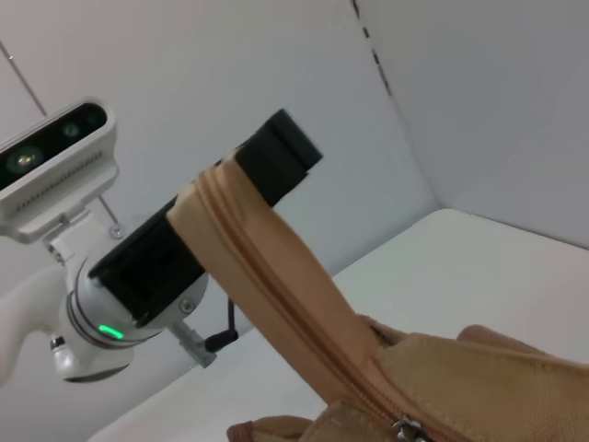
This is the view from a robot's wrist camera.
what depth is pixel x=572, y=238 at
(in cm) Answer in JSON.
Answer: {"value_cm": 59.9}
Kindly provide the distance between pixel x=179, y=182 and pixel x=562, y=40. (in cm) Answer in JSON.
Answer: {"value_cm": 45.9}
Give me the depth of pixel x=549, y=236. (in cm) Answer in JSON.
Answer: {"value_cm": 63.3}
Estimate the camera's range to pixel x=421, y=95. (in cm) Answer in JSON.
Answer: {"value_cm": 71.7}
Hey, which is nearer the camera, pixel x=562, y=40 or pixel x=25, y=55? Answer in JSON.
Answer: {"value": "pixel x=562, y=40"}
